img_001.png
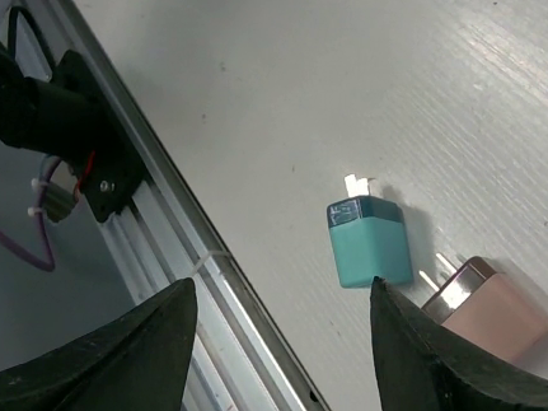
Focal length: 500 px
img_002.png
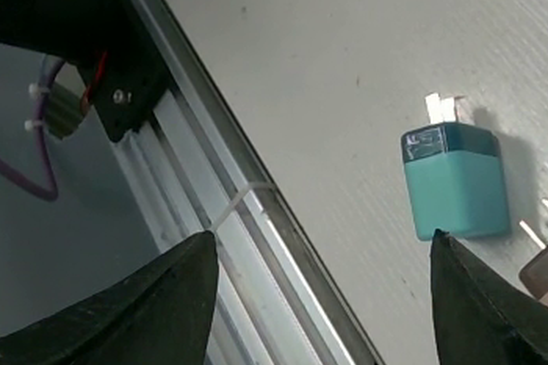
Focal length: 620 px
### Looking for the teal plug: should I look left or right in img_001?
Right

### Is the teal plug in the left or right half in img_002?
Right

